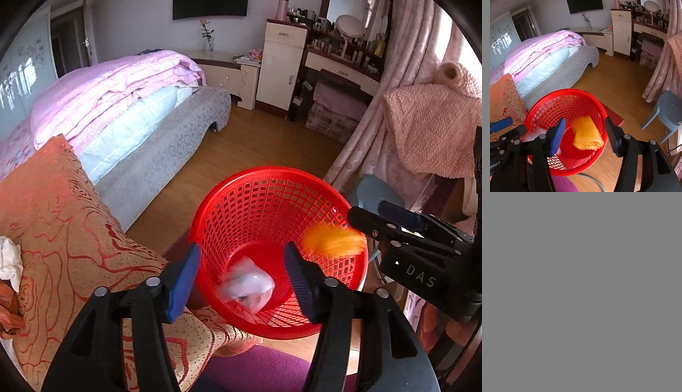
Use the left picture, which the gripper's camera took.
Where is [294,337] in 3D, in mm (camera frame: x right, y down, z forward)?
(48, 122, 127)

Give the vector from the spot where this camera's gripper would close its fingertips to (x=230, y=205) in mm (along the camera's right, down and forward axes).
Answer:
(-14, -29, 113)

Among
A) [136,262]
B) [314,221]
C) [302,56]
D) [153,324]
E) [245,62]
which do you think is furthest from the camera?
[245,62]

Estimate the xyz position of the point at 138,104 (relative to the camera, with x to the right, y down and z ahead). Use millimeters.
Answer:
(-418, -392, 602)

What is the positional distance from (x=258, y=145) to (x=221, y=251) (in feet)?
3.146

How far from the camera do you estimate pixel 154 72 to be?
1.986ft

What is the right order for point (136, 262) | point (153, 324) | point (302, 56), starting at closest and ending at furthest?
point (153, 324) → point (136, 262) → point (302, 56)

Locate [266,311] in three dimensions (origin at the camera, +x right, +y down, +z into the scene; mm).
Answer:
(42, 185, 271)

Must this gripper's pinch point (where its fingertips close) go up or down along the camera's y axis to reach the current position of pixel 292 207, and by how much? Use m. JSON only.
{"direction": "up", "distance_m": 0.024}

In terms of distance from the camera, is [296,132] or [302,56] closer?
[302,56]

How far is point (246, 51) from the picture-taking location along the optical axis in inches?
51.62

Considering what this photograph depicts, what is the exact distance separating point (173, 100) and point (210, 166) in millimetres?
407

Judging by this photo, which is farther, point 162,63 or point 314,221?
point 162,63

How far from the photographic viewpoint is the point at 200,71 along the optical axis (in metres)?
0.860

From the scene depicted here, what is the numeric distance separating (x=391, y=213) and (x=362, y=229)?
0.062 m

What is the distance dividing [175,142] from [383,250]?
2.816 feet

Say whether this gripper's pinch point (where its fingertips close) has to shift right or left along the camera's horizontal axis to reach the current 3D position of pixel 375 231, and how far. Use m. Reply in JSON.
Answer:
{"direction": "right", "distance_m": 0.103}

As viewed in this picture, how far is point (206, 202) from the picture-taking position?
202 millimetres

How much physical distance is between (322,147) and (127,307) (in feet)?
4.464

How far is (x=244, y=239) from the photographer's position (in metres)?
0.341

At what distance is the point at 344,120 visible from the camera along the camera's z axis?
3.764 ft

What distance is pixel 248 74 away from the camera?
1.176 m

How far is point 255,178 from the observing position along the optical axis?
0.787 feet

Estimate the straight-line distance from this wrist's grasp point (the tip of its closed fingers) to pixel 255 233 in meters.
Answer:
0.212

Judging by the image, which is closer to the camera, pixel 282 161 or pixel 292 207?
pixel 292 207

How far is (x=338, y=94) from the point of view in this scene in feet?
3.465

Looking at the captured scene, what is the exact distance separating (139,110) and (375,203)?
39.56 inches
